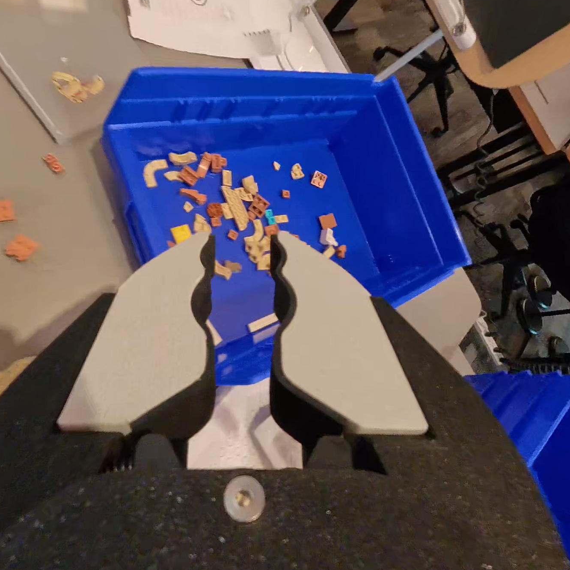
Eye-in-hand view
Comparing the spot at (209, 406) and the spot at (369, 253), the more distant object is the spot at (369, 253).
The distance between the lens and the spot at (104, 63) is 11.4 inches.
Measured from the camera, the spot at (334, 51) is 19.1 inches away.
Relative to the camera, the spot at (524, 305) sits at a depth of 92.7 inches.
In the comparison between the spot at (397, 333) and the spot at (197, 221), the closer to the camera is the spot at (397, 333).
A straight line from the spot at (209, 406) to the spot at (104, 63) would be 13.8 inches long.
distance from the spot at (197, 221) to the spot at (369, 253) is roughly 8.9 inches
